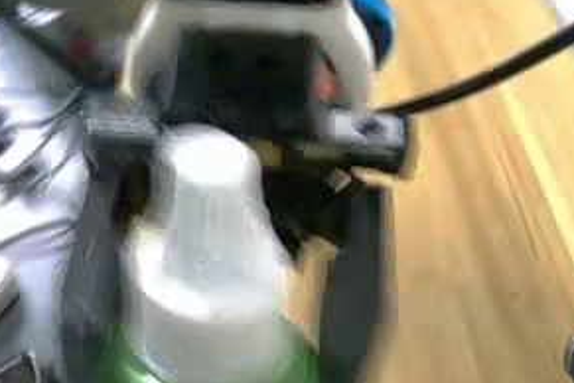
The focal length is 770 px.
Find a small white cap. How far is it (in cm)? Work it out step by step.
Location: (208, 263)
Edge pixels: (127, 257), (287, 257)
Span in the image = 287 - 127 = 160 px
True span ≈ 2.8 cm
Depth = focal length * true span / span in the image = 770 * 2.8 / 160 = 13.5 cm
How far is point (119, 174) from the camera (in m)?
0.19
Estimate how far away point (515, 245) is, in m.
0.36
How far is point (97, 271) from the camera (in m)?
0.17
